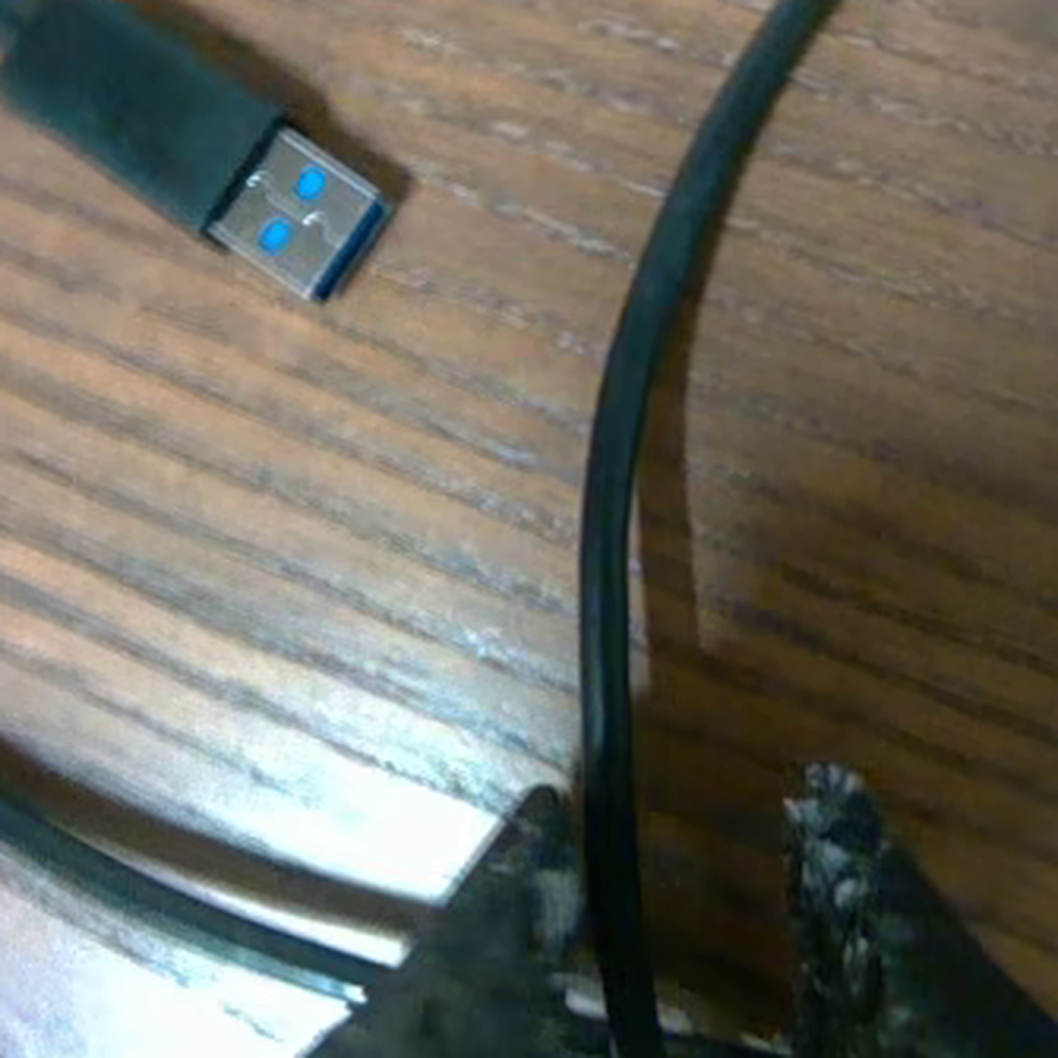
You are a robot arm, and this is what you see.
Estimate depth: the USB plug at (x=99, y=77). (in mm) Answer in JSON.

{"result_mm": 100}

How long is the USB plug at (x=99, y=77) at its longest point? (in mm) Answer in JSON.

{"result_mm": 41}

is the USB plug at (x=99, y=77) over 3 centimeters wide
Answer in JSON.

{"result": false}

